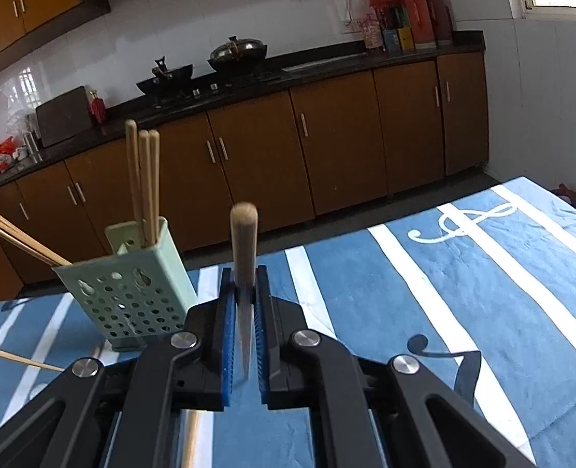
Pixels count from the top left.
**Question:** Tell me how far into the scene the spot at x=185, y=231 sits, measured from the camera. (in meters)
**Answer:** 1.586

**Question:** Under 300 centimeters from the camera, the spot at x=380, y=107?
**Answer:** yes

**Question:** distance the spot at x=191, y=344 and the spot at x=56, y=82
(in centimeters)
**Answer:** 229.5

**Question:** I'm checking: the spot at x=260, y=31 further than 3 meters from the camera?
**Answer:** no

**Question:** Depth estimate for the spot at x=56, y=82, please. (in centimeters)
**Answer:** 151.7

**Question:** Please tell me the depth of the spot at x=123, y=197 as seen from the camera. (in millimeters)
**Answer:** 1423

